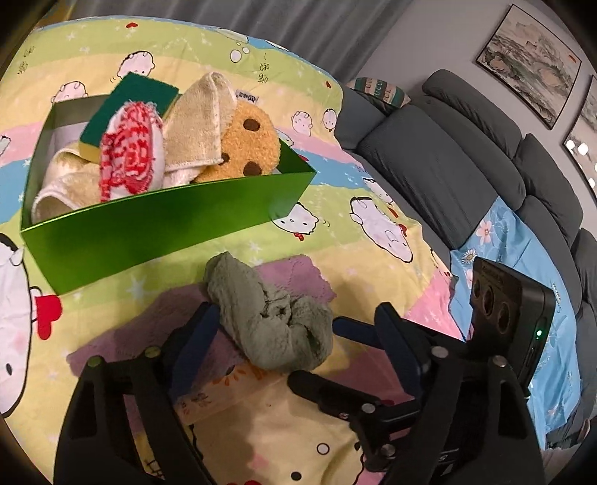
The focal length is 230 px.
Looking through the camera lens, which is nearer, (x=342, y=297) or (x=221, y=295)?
(x=221, y=295)

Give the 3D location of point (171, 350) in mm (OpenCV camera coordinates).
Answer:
(-48, 40, 70)

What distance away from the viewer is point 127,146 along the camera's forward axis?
0.095 m

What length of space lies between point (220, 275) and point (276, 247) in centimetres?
11.4

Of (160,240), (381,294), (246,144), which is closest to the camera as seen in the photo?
(160,240)

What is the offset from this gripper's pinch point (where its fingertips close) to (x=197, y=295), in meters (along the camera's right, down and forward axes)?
(-0.065, -0.002, 0.004)

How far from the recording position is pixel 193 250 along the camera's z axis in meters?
0.185

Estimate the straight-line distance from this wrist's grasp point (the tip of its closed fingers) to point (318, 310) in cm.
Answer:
3.7

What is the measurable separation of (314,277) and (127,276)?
0.167 meters

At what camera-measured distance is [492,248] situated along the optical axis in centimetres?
60.3

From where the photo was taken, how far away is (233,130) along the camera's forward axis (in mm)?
187

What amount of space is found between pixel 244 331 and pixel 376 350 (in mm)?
155

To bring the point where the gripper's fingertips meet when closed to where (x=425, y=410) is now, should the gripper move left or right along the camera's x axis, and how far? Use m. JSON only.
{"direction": "right", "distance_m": 0.035}

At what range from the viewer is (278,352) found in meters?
0.122

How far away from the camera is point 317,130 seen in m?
0.611

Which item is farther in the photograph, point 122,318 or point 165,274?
point 165,274

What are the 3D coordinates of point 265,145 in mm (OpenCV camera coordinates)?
(-30, -89, 193)

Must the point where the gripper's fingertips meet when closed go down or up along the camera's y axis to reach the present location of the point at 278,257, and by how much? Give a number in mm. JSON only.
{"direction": "up", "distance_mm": 22}

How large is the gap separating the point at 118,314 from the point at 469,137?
45.04 inches

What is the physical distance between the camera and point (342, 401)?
3.77 inches

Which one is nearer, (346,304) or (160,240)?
(160,240)

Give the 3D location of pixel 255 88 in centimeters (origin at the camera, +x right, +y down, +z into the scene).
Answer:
(-10.4, -36.4, 43.9)

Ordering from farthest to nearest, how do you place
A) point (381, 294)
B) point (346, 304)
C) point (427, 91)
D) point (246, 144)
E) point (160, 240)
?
point (427, 91), point (381, 294), point (346, 304), point (246, 144), point (160, 240)

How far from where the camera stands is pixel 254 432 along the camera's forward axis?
11.1 centimetres

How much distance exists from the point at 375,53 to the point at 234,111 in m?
1.471

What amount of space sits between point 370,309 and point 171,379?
222 mm

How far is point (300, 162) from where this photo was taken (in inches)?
9.89
